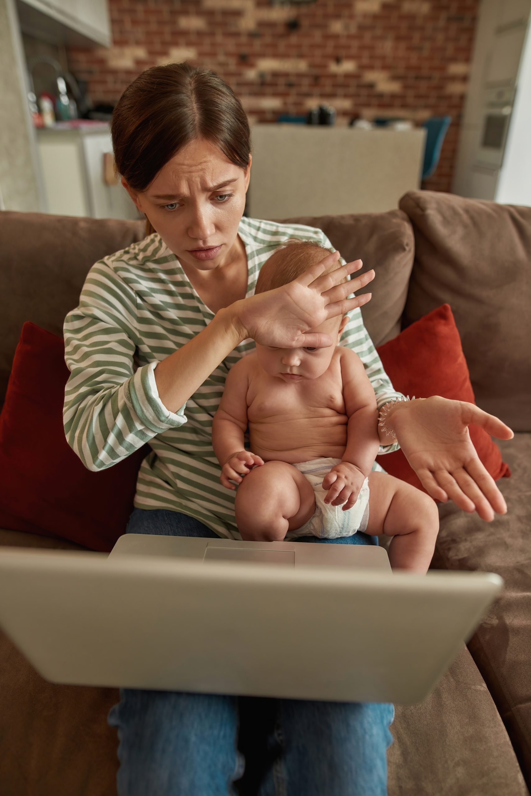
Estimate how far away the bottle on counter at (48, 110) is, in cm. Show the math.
Edge pixels: (43, 93), (51, 126)
True span ≈ 23.4 cm
Apparent span = √((51 − 43)² + (126 − 93)²) = 34 px
Focal length ≈ 540 px
Distance from the camera = focal length × true span ÷ apparent span = 540 × 23.4 ÷ 34 = 371.6 cm
